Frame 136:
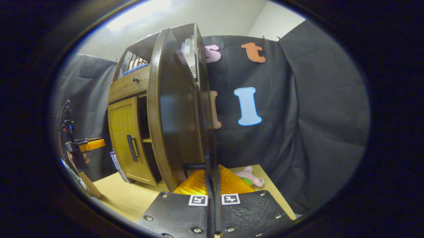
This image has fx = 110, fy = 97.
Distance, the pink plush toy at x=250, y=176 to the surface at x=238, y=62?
Estimated: 91.2 centimetres.
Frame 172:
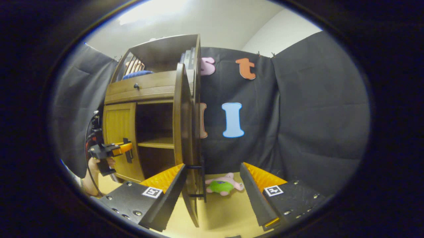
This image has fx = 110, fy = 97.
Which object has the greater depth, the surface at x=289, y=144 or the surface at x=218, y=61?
I'd go with the surface at x=218, y=61.
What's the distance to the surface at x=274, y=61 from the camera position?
Its depth is about 90.2 centimetres.
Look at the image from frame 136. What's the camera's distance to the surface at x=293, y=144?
About 71.3 centimetres.
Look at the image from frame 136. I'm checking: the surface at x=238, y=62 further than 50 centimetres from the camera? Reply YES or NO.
YES
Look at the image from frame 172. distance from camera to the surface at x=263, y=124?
It's about 86.2 centimetres away.
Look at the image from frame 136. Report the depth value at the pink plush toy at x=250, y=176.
The depth is 44.1 centimetres.
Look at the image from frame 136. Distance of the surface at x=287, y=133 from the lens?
It's roughly 71.2 centimetres from the lens.
